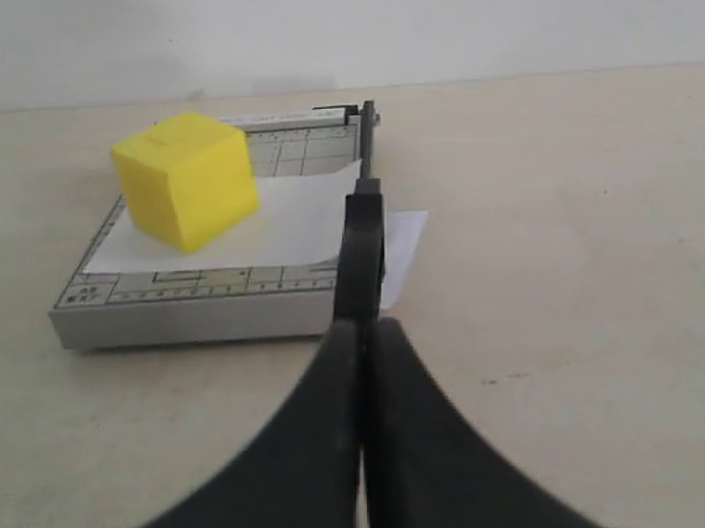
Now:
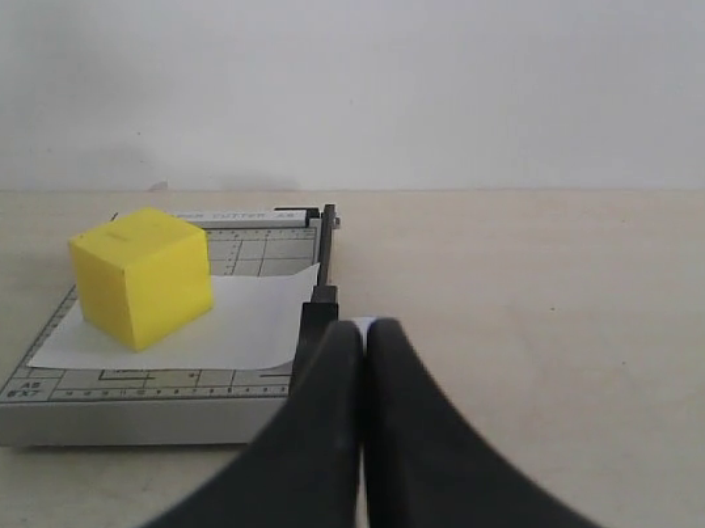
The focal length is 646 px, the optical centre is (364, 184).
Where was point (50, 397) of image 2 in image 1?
[108, 301]
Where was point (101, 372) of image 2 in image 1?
[154, 275]
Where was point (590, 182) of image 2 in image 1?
[647, 58]
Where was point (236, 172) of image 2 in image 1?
[272, 74]
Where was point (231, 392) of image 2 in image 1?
[281, 287]
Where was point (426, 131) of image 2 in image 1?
[467, 15]
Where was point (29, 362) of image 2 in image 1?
[85, 269]
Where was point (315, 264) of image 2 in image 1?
[357, 160]
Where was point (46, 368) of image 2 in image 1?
[102, 274]
